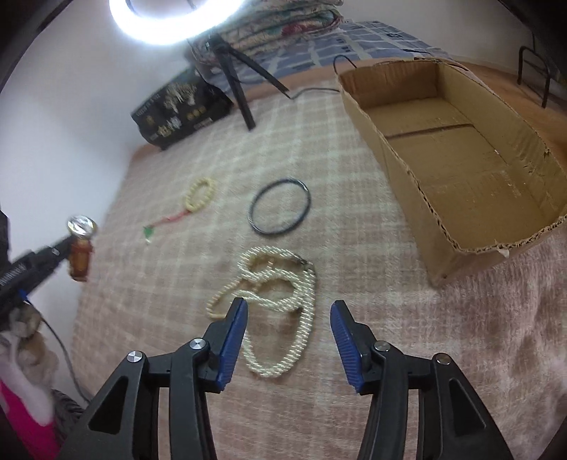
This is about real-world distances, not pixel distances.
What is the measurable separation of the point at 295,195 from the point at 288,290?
99 mm

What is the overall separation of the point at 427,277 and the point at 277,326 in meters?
0.126

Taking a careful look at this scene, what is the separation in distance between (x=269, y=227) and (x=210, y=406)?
189 mm

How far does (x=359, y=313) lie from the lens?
0.493 feet

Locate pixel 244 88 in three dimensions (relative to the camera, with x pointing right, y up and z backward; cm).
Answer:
(-11.9, 46.0, -50.6)

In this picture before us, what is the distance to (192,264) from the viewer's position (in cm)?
23.9

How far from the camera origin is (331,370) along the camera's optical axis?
0.138 meters

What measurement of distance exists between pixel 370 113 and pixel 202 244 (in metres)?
0.270

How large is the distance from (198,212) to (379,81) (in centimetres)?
30.4

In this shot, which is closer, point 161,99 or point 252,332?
point 252,332

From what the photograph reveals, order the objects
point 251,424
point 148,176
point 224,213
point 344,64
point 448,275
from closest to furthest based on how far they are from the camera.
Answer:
1. point 448,275
2. point 251,424
3. point 224,213
4. point 344,64
5. point 148,176

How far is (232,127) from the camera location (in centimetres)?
36.5

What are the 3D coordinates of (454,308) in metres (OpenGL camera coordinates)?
(0.124, -0.046, -0.119)

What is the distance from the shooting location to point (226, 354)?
0.250 feet

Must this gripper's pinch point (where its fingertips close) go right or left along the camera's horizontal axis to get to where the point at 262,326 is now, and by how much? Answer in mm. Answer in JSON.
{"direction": "left", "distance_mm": 20}

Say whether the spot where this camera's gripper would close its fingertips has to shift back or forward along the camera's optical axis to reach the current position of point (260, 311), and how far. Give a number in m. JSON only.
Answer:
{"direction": "forward", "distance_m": 0.053}

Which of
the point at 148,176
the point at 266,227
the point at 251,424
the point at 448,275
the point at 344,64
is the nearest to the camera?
the point at 448,275

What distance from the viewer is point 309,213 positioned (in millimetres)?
205

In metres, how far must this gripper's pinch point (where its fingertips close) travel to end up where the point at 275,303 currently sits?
0.053

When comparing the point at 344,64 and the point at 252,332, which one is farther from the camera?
the point at 344,64

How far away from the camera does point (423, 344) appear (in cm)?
12.0

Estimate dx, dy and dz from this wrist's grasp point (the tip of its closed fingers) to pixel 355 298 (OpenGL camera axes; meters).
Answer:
(0.052, -0.003, -0.027)

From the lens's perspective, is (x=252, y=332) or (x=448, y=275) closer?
(x=448, y=275)

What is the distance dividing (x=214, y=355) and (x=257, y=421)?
0.124 metres

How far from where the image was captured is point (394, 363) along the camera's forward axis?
0.213 ft

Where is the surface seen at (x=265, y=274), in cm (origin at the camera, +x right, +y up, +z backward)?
(-1.8, -2.6, -19.4)

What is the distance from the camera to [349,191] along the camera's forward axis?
0.198 m
